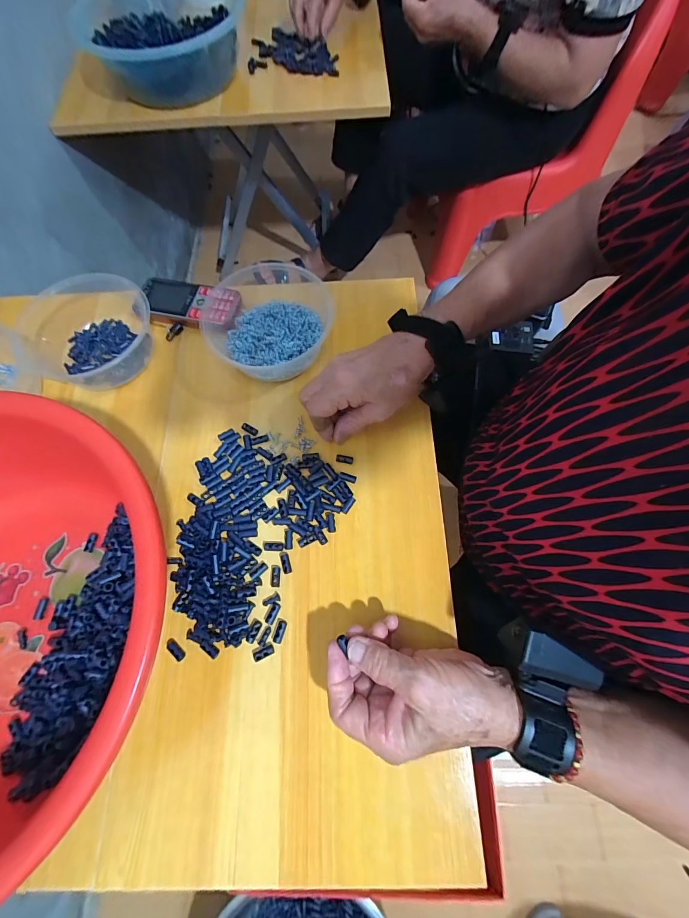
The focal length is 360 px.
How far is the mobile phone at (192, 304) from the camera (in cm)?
45.8
